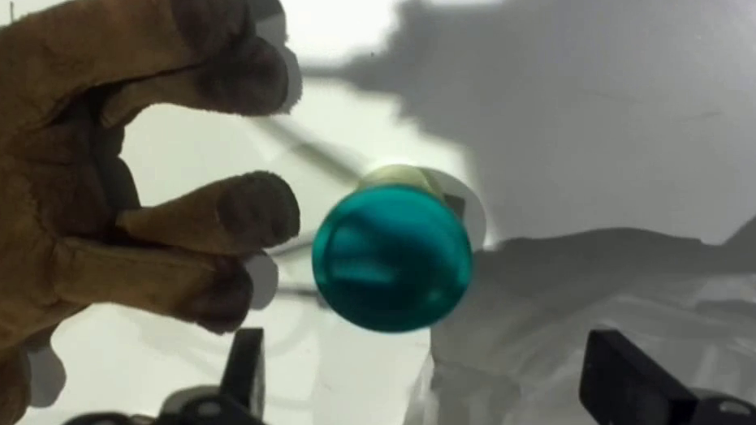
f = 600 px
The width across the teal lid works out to 5.1cm.
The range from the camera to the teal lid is 19.1cm.
